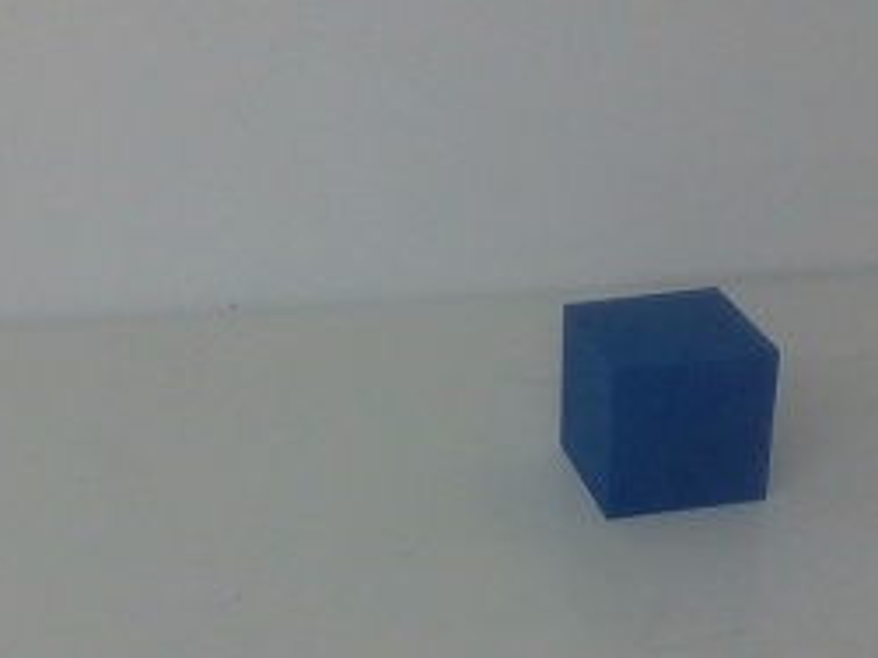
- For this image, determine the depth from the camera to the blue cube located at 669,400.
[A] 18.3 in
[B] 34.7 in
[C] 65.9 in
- [A]
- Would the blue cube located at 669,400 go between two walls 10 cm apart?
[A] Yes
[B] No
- [A]
